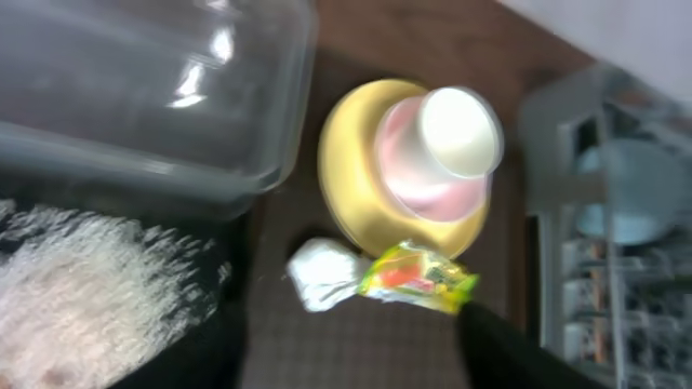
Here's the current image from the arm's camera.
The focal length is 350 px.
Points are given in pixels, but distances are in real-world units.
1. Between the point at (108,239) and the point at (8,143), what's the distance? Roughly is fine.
99 mm
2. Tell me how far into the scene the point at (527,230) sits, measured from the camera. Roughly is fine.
396 mm
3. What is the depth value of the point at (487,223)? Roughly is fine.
387 mm
